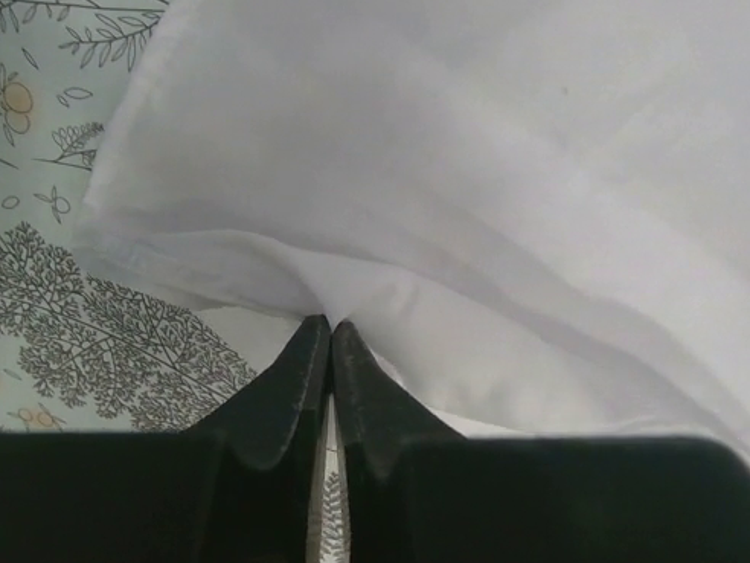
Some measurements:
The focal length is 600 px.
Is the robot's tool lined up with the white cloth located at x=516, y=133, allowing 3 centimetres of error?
no

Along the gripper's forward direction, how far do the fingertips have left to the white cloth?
5.0 centimetres

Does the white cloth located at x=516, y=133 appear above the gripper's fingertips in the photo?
yes

